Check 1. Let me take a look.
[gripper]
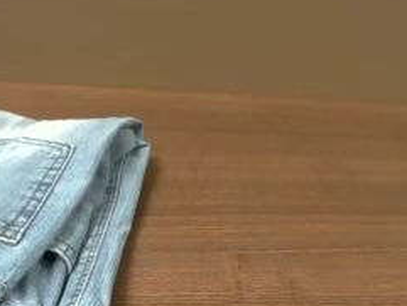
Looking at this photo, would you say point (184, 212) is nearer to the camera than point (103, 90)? Yes
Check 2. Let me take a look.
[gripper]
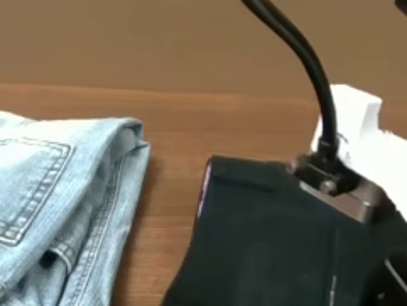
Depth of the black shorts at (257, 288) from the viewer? 32.9 centimetres
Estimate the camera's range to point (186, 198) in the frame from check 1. 43.7 centimetres
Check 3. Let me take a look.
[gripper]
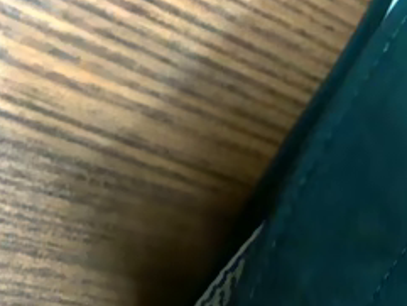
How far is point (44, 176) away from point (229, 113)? 3.4 centimetres
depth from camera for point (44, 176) 9.3 centimetres
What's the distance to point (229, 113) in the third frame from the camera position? 10.2 centimetres
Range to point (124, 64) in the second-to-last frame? 60.5 centimetres
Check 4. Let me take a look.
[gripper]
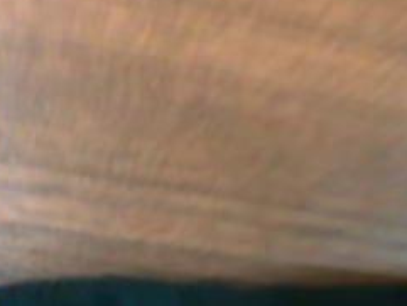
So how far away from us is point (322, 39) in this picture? 13.8 centimetres
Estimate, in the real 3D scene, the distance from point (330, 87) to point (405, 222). 3.8 centimetres
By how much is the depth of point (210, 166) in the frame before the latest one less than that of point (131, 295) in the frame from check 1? 23.7 centimetres
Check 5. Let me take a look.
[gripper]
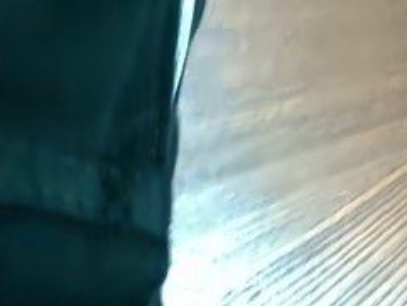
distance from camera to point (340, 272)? 21.5 centimetres
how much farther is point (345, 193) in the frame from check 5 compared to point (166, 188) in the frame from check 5 7.1 centimetres
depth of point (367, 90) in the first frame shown 64.2 centimetres
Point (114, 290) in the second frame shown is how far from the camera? 34.2 centimetres
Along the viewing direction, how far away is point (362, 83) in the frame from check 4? 13.7 centimetres
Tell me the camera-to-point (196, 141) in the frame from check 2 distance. 52.1 centimetres
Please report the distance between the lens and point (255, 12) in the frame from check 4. 13.7 centimetres
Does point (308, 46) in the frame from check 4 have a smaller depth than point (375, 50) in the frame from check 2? Yes
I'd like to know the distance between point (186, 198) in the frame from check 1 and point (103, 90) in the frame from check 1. 21.7 centimetres
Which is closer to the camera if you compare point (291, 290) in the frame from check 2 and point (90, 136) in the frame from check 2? Point (291, 290) in the frame from check 2
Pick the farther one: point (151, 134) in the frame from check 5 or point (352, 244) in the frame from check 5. Point (352, 244) in the frame from check 5
